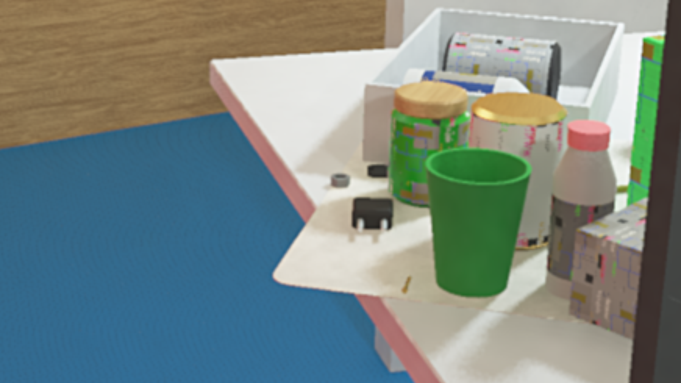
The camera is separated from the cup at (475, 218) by 96.8 centimeters.
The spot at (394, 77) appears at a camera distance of 132.4 centimeters.
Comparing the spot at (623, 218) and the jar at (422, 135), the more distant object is the jar at (422, 135).
